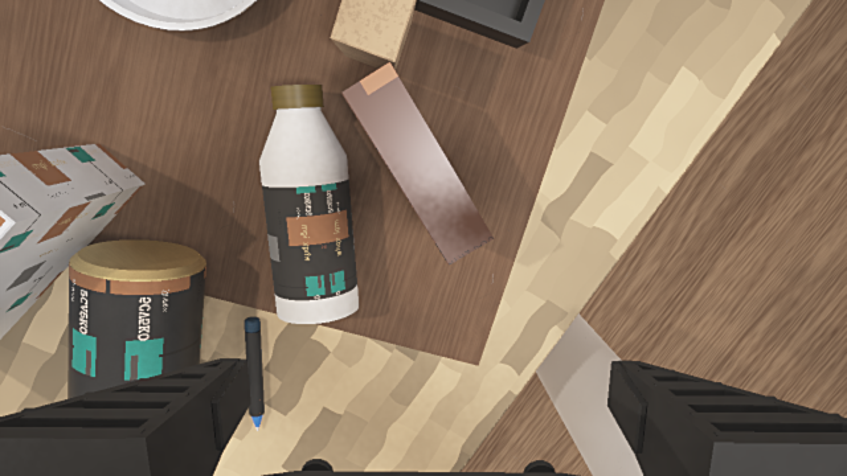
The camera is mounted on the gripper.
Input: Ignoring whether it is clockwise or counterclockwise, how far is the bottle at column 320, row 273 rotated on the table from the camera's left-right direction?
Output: 87 deg.
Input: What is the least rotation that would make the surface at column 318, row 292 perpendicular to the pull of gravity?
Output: 11 deg.
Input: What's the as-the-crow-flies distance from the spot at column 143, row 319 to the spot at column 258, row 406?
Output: 11.7 cm.
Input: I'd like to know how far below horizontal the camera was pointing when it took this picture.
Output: 77 deg.
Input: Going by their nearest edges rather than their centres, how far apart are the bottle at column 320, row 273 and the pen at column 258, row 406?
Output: 2.6 cm.
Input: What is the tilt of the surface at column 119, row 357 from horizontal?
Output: 9 deg.
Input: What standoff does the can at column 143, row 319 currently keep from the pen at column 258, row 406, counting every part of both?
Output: 2.8 cm.
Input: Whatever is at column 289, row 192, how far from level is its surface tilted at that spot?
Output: 14 deg.
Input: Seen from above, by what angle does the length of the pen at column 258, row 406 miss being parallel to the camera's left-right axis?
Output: 89 deg.
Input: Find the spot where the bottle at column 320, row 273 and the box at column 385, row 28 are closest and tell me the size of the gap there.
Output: 2.2 cm.
